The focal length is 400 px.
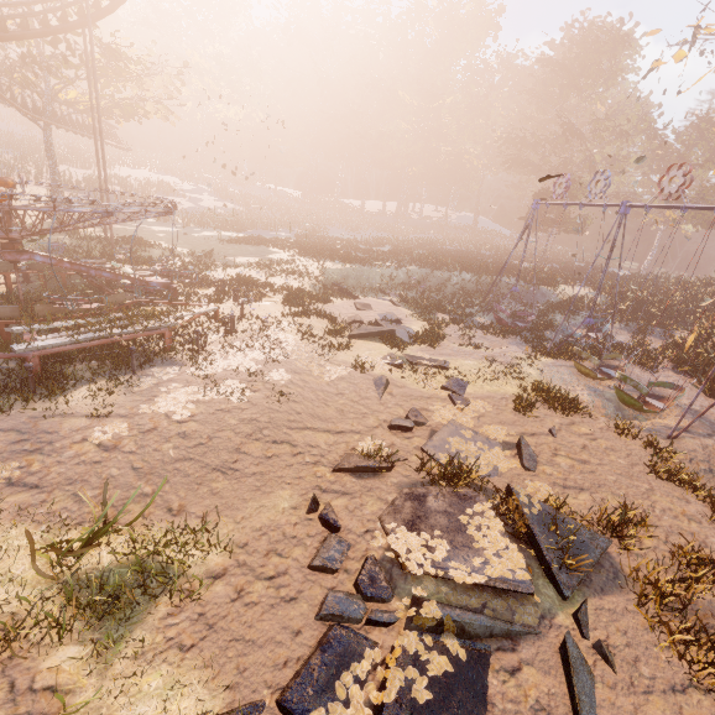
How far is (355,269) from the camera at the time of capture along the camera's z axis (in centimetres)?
2544

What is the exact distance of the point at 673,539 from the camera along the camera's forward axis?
22.4 feet

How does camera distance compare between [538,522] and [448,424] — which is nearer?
[538,522]

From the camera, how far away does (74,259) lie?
19.8m

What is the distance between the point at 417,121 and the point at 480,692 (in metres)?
80.1

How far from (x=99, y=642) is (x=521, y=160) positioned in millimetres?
58874

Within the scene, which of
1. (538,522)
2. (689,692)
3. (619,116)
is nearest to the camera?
(689,692)

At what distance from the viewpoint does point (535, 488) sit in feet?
25.5

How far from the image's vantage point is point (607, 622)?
18.0 ft

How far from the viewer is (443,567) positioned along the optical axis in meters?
5.83

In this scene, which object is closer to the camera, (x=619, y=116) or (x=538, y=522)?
(x=538, y=522)

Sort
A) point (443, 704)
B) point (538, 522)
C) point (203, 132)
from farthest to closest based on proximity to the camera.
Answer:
point (203, 132), point (538, 522), point (443, 704)

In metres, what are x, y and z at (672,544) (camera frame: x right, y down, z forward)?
(5.45, 3.24, 6.74)

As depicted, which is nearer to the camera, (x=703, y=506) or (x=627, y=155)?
(x=703, y=506)

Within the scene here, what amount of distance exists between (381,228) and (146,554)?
6311 cm

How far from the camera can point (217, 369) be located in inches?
431

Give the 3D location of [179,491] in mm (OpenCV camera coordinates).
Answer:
(-3067, 2322, 6990)

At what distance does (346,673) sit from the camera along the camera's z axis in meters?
4.55

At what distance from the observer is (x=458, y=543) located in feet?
20.6

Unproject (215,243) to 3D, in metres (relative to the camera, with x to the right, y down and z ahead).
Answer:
(-10.71, -8.69, 30.20)

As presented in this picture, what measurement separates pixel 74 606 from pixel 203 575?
1.45 m

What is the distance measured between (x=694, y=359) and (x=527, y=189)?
6741 cm

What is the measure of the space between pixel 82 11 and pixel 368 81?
51.9 metres
